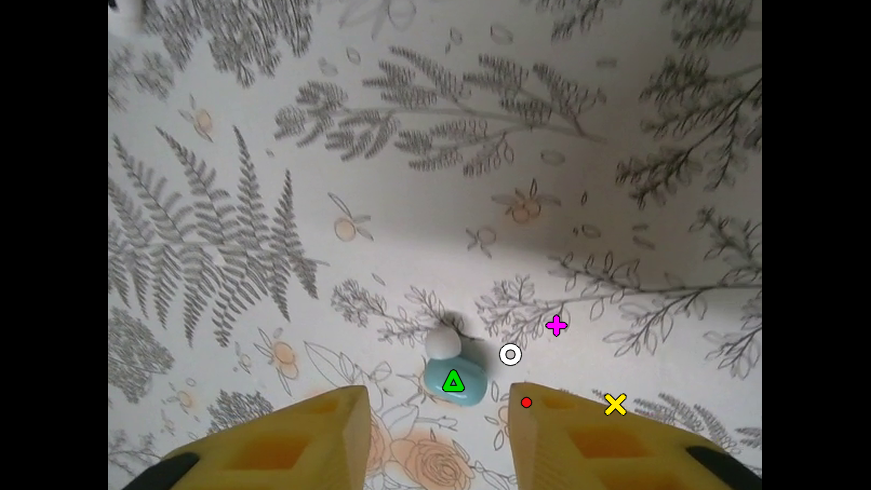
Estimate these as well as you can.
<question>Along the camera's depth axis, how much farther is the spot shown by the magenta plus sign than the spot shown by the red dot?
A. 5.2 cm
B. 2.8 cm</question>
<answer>A</answer>
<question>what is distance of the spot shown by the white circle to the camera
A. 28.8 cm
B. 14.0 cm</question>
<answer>B</answer>
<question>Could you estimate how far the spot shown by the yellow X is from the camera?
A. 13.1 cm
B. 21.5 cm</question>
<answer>A</answer>
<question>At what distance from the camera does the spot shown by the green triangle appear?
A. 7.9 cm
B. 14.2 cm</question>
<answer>B</answer>
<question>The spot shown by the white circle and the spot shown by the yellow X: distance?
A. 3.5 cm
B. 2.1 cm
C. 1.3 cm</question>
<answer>A</answer>
